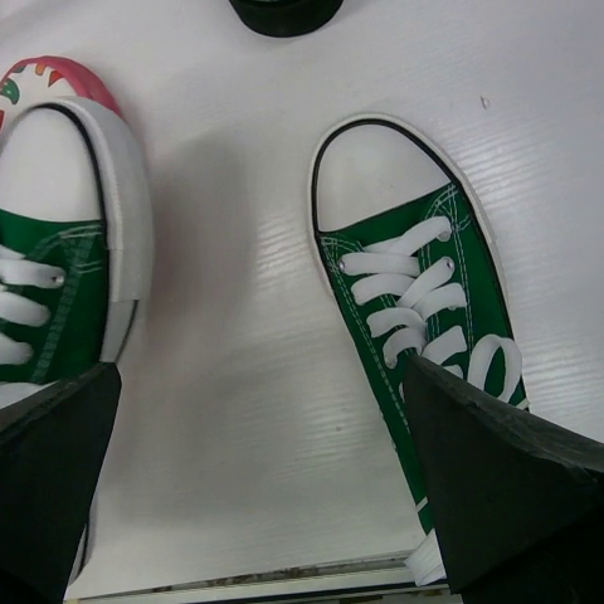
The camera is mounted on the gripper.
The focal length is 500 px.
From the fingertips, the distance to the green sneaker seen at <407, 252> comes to 4.9 inches.
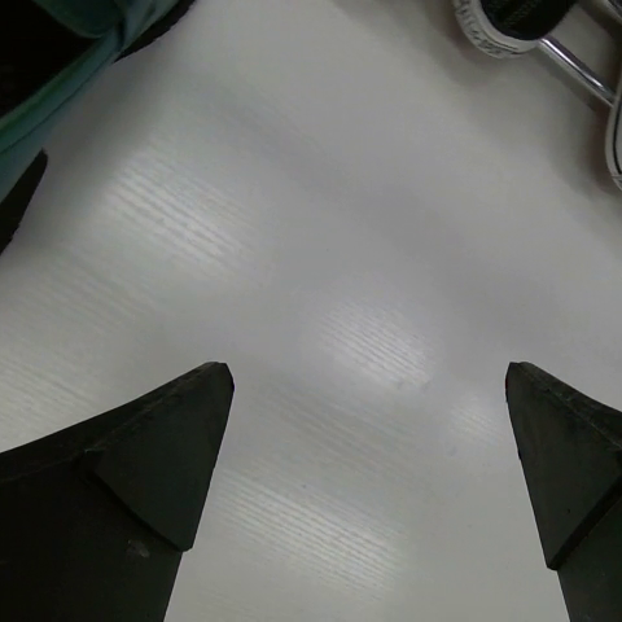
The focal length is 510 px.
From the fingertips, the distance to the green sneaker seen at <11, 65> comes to 8.0 inches.
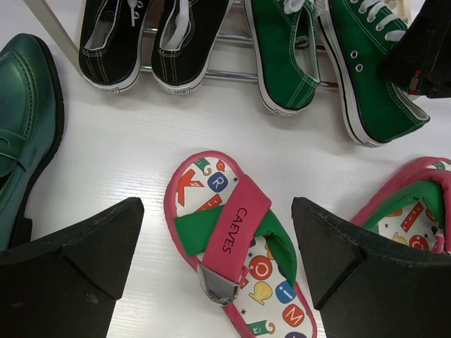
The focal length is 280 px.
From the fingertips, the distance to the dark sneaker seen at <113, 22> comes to 9.5 inches.
